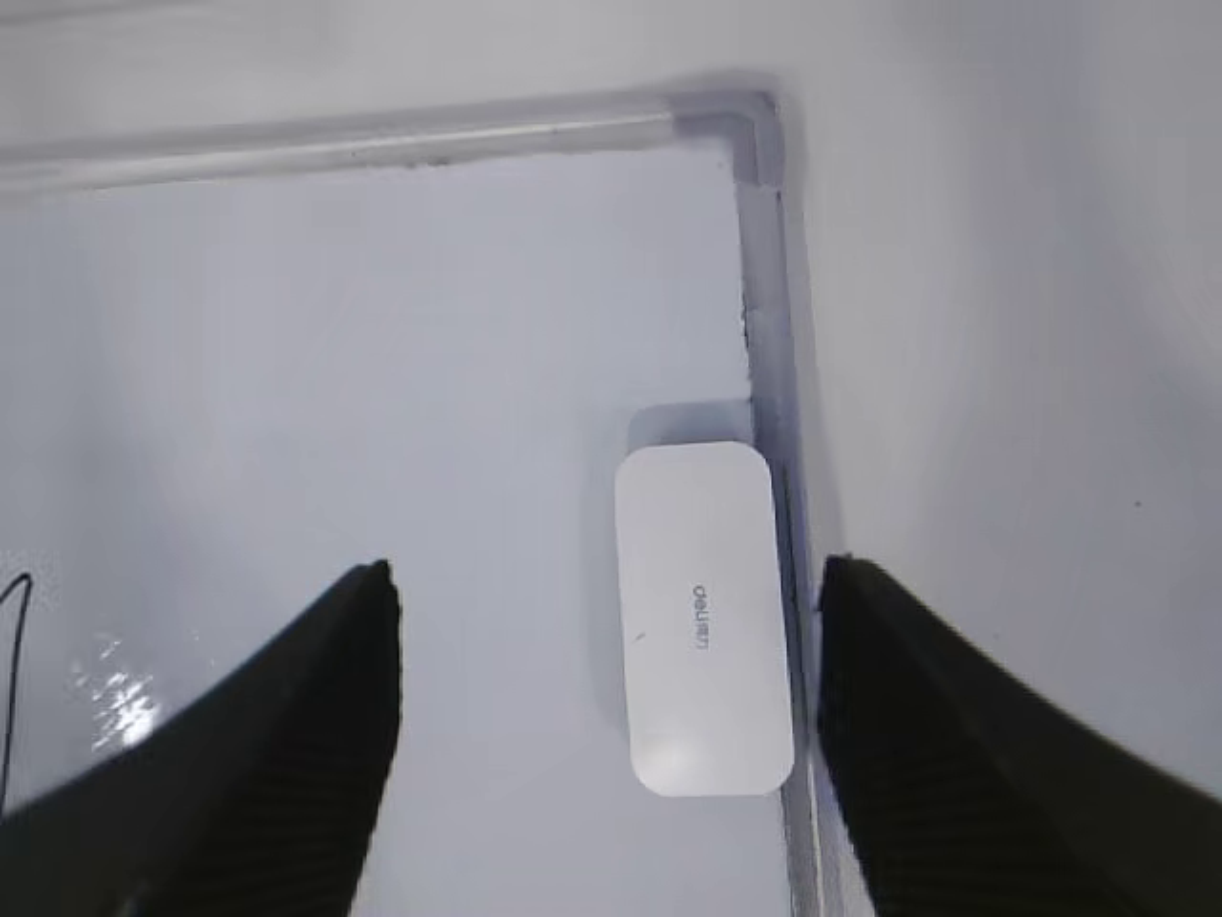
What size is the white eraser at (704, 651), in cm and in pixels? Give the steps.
Physical span ~ 12.7 cm
Edge pixels: (689, 446), (715, 793)
Span in the image = sqrt((715 - 689)**2 + (793 - 446)**2) = 348 px
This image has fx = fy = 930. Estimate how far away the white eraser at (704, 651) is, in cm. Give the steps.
Distance from the camera = focal length * physical span / span in the image = 930 * 12.7 / 348 = 33.9 cm
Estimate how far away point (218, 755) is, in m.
0.076
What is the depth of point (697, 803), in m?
0.370
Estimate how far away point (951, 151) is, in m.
0.392
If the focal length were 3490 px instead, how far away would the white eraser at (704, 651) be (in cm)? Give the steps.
Distance from the camera = focal length * physical span / span in the image = 3490 * 12.7 / 348 = 127.4 cm
